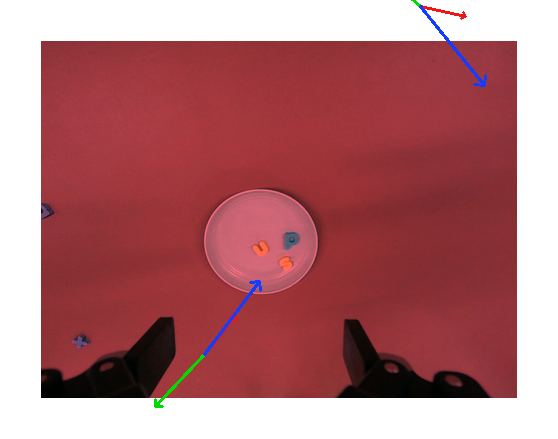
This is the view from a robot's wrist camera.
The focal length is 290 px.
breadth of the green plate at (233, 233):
19.8 cm
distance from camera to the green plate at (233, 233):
51.5 cm
